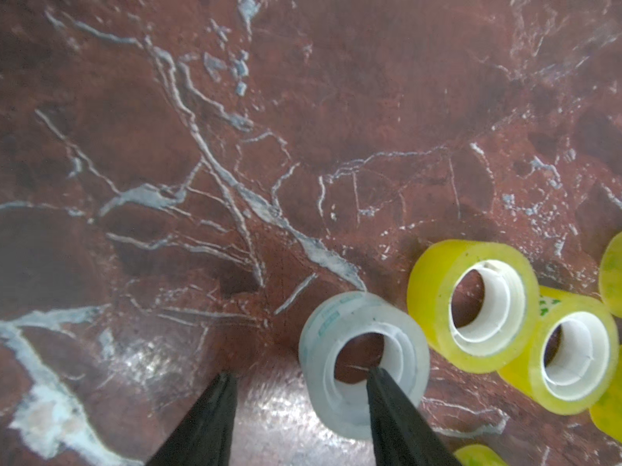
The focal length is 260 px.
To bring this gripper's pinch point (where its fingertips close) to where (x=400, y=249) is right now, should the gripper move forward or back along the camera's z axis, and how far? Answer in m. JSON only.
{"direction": "forward", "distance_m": 0.019}

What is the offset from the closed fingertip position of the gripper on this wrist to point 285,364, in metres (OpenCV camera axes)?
(-0.006, 0.000, 0.010)

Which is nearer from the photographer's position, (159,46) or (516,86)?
(159,46)

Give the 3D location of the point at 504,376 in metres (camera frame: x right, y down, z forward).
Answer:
(0.089, 0.062, 0.125)

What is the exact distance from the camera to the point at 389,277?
0.373 feet

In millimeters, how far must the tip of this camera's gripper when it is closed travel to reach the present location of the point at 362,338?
32

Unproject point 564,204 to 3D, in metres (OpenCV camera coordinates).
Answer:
(0.122, -0.013, 0.131)

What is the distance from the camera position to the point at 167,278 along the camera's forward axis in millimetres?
94

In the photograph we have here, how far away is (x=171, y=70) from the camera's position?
0.090 metres

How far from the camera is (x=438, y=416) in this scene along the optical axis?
12.4 centimetres

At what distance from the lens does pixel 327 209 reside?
0.106m

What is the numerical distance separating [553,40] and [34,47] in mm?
208

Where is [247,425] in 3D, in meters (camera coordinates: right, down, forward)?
(-0.025, 0.072, 0.104)

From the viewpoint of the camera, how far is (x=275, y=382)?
0.105 metres

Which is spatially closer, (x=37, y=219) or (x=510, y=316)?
(x=37, y=219)

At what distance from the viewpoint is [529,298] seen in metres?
0.109

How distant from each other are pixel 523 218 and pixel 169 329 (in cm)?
16.1

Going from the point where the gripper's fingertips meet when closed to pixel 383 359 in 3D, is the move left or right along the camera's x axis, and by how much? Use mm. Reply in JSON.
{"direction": "right", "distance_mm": 34}

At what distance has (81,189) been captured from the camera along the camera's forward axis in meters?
0.086

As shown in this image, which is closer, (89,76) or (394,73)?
(89,76)

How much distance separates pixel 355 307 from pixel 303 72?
0.085m

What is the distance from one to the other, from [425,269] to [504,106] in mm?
79

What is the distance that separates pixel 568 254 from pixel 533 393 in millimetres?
66

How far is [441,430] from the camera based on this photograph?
0.124 m

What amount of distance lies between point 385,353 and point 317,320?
0.114 feet
